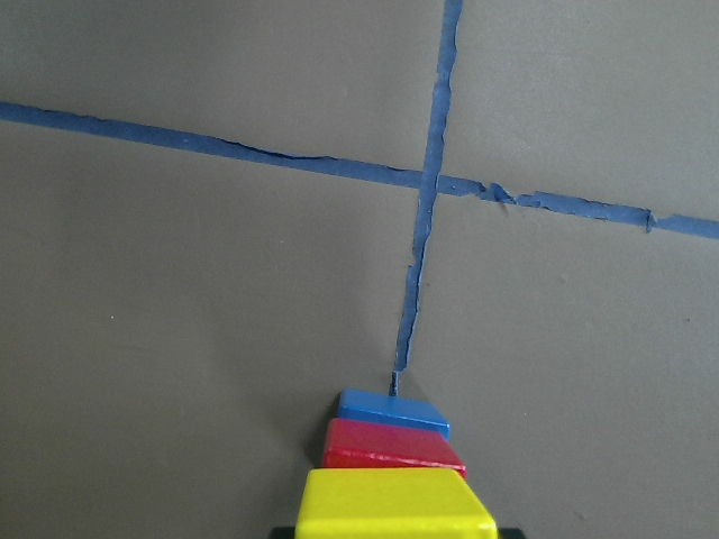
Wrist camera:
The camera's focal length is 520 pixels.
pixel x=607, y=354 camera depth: 0.29 m
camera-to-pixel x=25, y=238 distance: 0.28 m
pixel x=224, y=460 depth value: 0.27 m
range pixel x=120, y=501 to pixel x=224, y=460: 0.06 m
